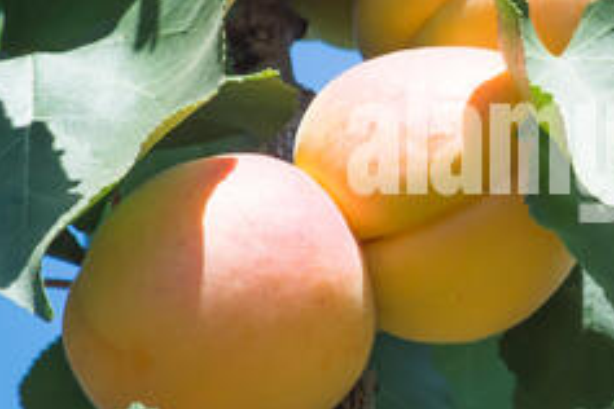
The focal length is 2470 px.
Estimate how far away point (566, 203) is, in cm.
37.5
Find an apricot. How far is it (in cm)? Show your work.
Position in the image: (221, 306)
Edge pixels: (76, 374), (356, 242)
Size in pixels = √((356 − 76)² + (374 − 242)²) = 310 px
True size ≈ 4.7 cm
Depth = focal length × true size ÷ size in pixels = 2470 × 4.7 ÷ 310 = 37.4 cm
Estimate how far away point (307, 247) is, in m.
0.378
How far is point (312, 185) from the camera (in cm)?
39.2
